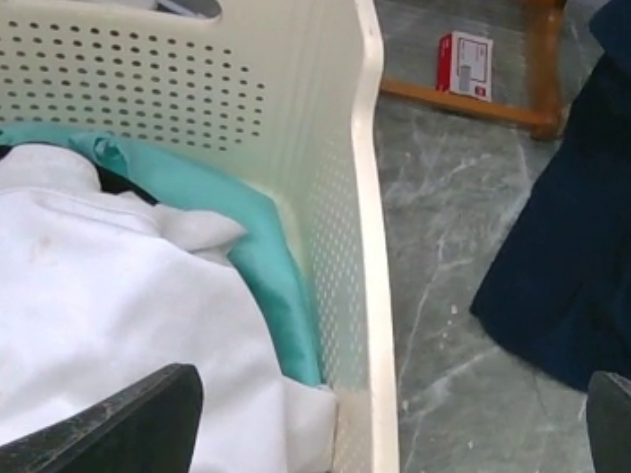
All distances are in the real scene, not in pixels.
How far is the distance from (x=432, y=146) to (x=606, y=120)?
0.501 ft

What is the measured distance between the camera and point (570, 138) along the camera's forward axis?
481 mm

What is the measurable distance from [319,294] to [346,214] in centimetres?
8.5

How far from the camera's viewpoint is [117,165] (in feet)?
1.406

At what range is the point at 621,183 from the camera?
0.476 meters

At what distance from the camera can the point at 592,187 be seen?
0.493 metres

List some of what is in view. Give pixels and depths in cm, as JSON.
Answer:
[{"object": "small red-and-white box", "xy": [465, 61], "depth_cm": 59.7}]

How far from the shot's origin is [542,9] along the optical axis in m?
0.631

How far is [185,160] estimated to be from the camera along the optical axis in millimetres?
460

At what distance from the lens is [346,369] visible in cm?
33.7

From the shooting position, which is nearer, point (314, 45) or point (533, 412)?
point (314, 45)

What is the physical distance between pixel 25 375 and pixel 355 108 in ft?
0.617

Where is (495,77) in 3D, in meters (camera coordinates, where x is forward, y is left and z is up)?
(0.627, -0.162, 0.142)

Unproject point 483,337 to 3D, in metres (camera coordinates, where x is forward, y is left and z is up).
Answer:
(0.478, -0.117, -0.071)

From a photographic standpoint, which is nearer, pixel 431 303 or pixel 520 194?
pixel 431 303

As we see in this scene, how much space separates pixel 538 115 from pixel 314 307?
0.277 metres

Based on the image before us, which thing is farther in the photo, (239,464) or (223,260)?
(223,260)

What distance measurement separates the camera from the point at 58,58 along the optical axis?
1.386 feet
